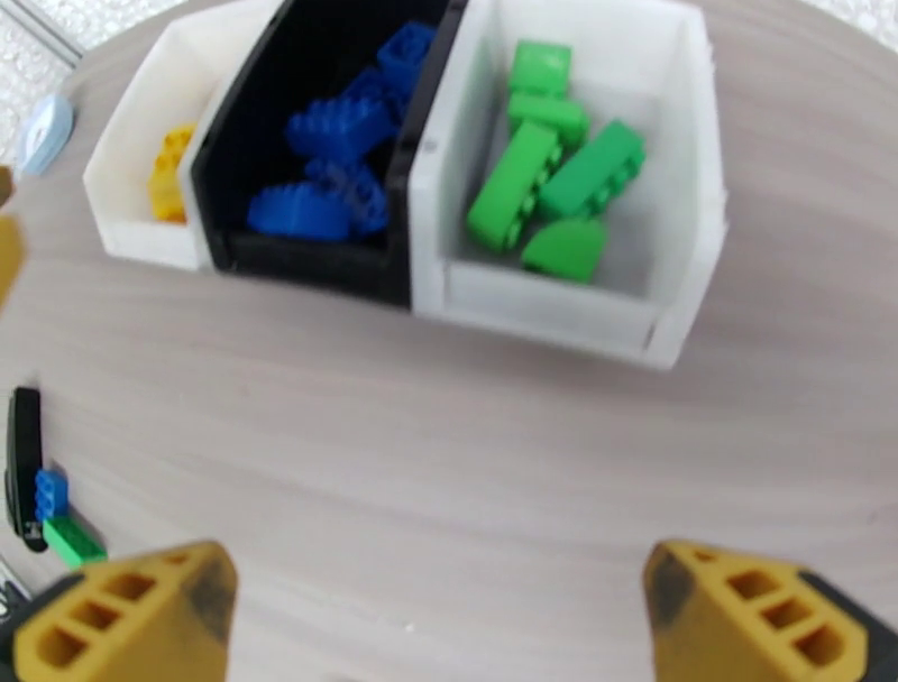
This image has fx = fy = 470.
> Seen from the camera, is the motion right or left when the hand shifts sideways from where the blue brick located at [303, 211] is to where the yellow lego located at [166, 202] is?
left
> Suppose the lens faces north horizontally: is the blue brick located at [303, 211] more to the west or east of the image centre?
west
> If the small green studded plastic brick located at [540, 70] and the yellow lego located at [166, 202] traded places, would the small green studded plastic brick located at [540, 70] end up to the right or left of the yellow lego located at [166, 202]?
left
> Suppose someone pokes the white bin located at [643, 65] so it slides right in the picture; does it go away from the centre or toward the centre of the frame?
away from the centre
